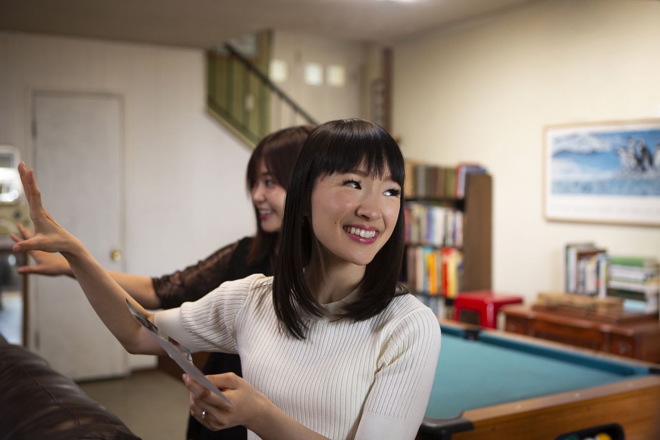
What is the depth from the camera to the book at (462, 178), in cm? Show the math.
Opposite edges: (484, 167), (456, 196)
True span across the line of sight ≈ 31.1 cm
Span in the image = sqrt((484 - 456)^2 + (196 - 167)^2) = 40 px
Focal length ≈ 640 px
Depth = focal length * true span / span in the image = 640 * 31.1 / 40 = 497.6 cm
